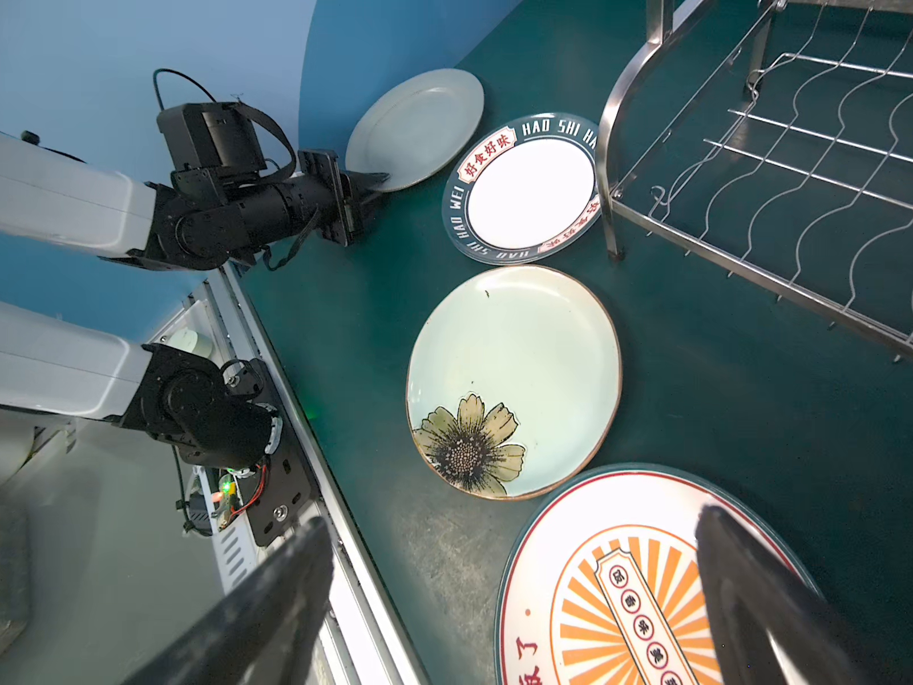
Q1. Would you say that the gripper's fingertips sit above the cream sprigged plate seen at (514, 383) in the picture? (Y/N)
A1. N

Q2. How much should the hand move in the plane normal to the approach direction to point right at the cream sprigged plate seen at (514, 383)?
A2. right 0.4 in and down 4.7 in

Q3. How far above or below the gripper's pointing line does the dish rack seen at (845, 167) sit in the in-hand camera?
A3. up 2.0 in

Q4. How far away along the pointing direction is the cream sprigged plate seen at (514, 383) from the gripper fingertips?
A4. about 9.1 in

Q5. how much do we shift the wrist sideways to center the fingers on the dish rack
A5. right 11.4 in

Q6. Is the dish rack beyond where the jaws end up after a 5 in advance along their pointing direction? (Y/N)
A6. Y

